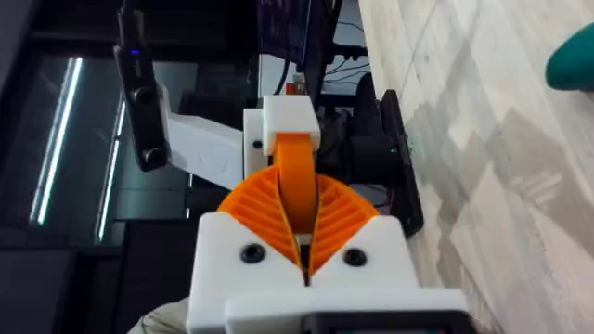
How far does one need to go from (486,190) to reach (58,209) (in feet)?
10.891

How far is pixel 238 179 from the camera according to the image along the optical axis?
0.305 metres

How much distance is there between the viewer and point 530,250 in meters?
0.226

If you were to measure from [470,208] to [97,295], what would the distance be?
90.18 inches

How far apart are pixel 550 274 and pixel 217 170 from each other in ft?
0.856

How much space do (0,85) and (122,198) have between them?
1305mm

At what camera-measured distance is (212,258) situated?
136 mm

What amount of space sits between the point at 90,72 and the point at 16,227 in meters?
1.427

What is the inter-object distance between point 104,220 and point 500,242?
10.939 feet

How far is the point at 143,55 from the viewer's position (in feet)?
0.971

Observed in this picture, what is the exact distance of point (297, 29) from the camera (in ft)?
3.747

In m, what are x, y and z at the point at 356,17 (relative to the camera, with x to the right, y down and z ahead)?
(0.338, -0.882, 2.066)

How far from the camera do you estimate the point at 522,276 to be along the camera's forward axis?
23.3 centimetres

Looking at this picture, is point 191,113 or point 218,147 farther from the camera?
point 191,113

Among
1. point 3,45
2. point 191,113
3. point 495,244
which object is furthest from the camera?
point 3,45

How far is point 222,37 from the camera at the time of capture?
2836 mm

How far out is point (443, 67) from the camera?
344mm

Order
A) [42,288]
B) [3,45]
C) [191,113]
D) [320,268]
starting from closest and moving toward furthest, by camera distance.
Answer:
[320,268], [191,113], [42,288], [3,45]

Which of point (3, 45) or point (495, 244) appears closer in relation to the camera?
point (495, 244)

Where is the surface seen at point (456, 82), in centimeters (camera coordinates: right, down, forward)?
(14.6, -7.5, 32.0)

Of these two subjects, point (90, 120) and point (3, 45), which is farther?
point (90, 120)

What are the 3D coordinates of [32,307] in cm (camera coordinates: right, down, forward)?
(-141.1, 76.8, 178.4)

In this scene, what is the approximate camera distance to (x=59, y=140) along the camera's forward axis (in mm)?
2843
